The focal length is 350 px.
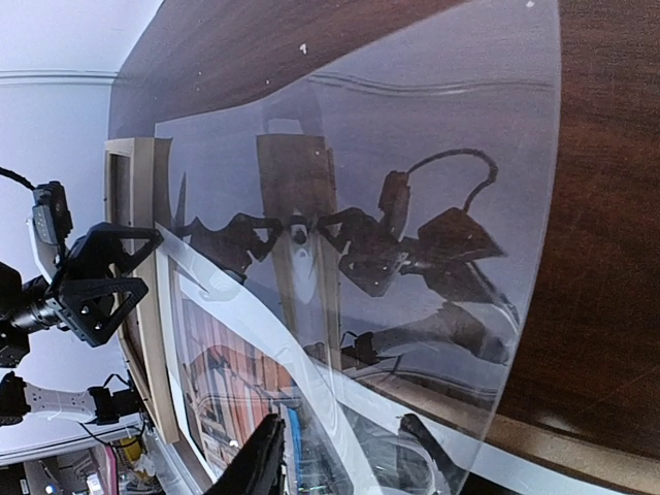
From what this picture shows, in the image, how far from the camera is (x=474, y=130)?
96mm

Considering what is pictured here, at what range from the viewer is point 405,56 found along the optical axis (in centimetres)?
11.0

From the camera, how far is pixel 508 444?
0.093 meters

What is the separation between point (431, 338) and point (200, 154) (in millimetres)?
212

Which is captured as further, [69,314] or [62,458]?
[62,458]

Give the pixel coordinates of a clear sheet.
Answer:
[413, 155]

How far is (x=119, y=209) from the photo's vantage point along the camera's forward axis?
1.877ft

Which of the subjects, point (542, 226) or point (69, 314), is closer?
point (542, 226)

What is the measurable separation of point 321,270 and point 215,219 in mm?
112

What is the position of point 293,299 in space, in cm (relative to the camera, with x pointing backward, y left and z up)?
(-17.3, 2.1, -2.7)

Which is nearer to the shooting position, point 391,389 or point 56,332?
point 391,389

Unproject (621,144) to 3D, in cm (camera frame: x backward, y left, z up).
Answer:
(-6.5, -7.3, 2.6)

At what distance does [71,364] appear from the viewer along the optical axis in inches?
29.55

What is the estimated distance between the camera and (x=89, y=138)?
0.705 metres

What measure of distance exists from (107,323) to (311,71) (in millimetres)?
271

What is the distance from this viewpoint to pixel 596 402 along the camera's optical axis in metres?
0.073

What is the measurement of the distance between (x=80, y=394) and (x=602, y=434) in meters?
0.838

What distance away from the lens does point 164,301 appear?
35.7 centimetres
